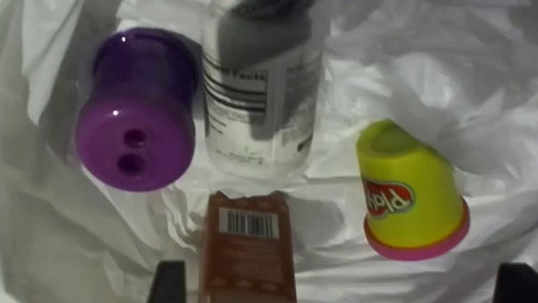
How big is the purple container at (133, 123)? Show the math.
Real size ≈ 6.7 cm
Edge pixels: (131, 191), (141, 29)
Size in pixels = √((141 − 131)² + (191 − 29)²) = 162 px
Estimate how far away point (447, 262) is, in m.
0.309
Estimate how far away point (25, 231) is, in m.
0.238
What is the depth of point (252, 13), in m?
0.197
